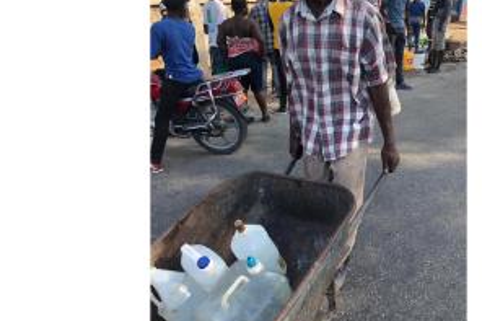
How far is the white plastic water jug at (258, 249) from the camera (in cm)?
237.1
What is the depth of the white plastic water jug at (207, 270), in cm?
215.4
